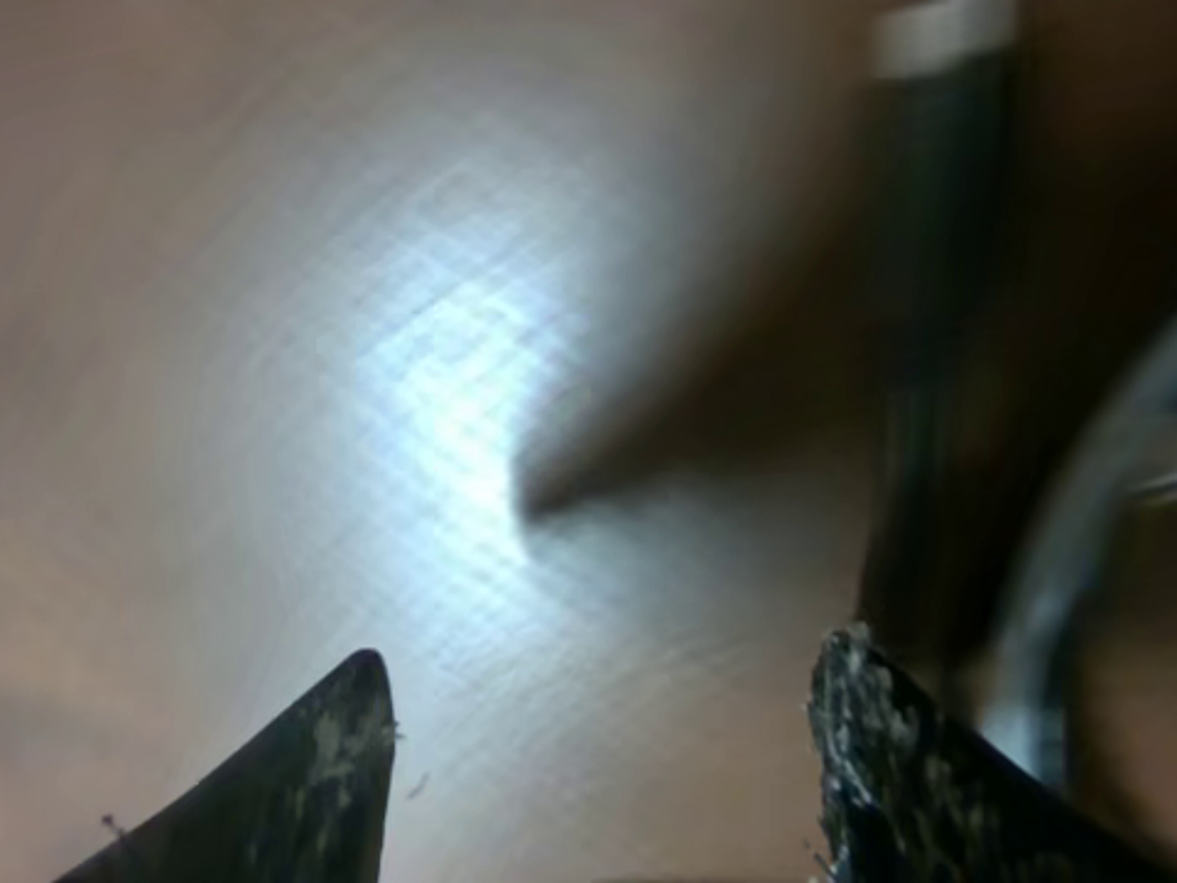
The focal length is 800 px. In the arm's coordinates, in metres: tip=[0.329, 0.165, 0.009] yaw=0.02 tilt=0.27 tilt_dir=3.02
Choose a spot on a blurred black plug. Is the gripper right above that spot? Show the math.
Blurred black plug: at (935, 271)
Where the gripper would land: (623, 626)
Offset right in the image ≈ 0.033 m
Offset up in the image ≈ 0.053 m
Image right, in the arm's axes = (cos(yaw), sin(yaw)) = (cos(0.02), sin(0.02)) = (1.000, 0.020)
Image up, in the arm's axes = (-sin(yaw), cos(yaw)) = (-0.020, 1.000)
Move = offset right × image right + offset up × image up = 0.033 × (1.000, 0.020) + 0.053 × (-0.020, 1.000) = (0.032, 0.054) m
Goal = tip + move = (0.329, 0.165) + (0.032, 0.054) = (0.361, 0.219) m
Distance to move = √(0.032² + 0.054²) = 0.063 m
Lined up (within 0.02 m)? 0.063 ≥ 0.02, so no
